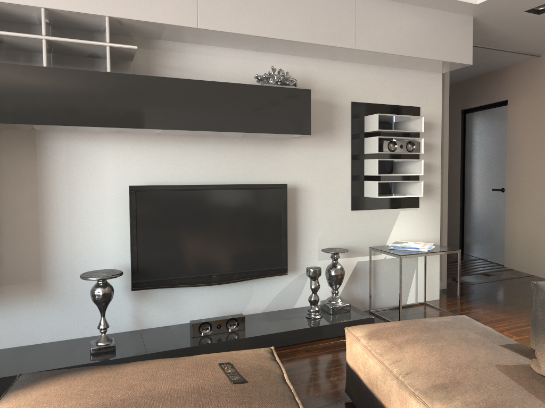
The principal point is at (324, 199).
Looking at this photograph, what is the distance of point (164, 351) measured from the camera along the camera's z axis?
284cm

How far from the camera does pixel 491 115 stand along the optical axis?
617cm

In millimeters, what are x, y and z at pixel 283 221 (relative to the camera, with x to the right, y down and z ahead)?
(-304, 168, 3506)

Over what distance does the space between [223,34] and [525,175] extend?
397 centimetres

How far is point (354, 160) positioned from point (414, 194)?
0.62 meters

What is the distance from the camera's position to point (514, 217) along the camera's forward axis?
18.7 ft

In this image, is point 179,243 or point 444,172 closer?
point 179,243

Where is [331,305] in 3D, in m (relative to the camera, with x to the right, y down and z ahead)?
(0.06, 0.81, 3.58)

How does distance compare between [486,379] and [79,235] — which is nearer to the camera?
[486,379]

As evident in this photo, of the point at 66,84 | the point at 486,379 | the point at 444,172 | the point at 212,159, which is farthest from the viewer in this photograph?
the point at 444,172

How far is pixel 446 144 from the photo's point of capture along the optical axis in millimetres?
4708

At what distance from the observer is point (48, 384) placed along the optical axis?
174 cm

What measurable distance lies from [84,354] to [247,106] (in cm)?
182

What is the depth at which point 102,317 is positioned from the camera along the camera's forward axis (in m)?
2.85

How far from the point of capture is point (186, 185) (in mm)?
3181

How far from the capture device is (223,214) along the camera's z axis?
10.9ft

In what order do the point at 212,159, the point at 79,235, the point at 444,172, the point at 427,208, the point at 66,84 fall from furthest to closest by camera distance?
the point at 444,172 > the point at 427,208 > the point at 212,159 > the point at 79,235 > the point at 66,84

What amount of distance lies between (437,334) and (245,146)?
1.99 m

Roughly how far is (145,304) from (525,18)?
12.5ft

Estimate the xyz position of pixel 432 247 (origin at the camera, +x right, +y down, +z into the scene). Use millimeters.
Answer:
(892, 400, 3855)

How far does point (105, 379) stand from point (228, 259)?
1636 millimetres

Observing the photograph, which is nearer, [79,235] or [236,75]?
[79,235]

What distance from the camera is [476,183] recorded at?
651 cm
